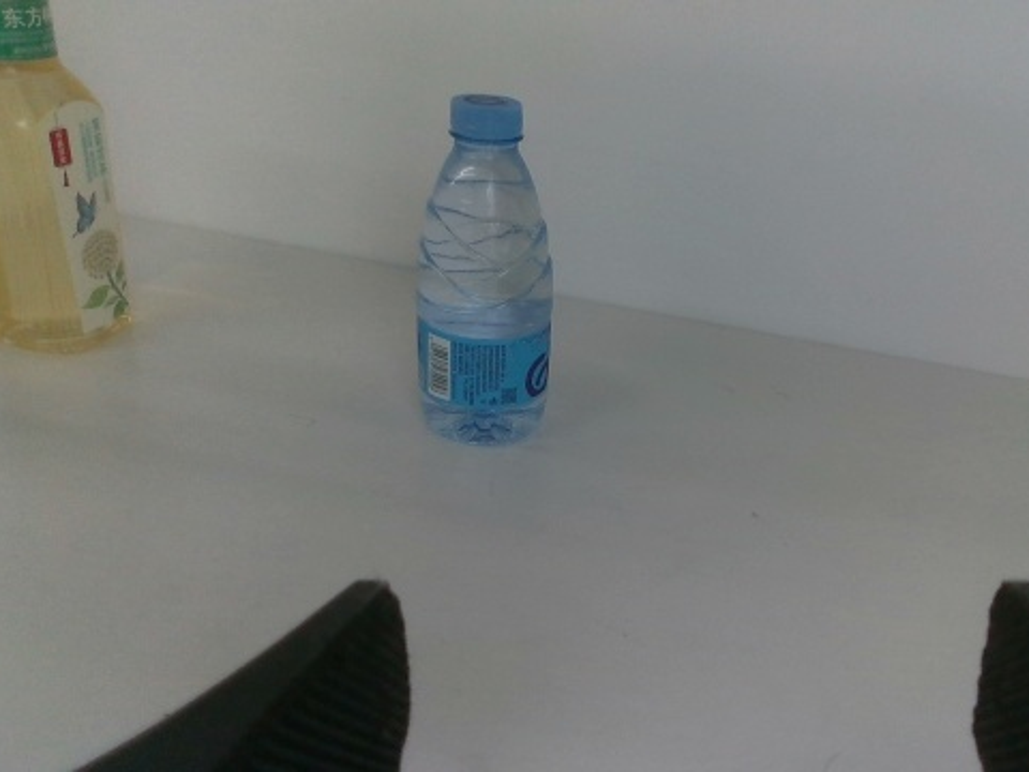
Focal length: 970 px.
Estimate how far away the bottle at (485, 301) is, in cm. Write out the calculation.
Physical span ≈ 16.4 cm
Opposite edges: (485, 95), (485, 442)
Span in the image = 442 − 95 = 347 px
Depth = focal length × physical span ÷ span in the image = 970 × 16.4 ÷ 347 = 45.8 cm
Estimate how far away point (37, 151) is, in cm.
46.6
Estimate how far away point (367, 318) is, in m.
0.601
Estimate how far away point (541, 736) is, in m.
0.326
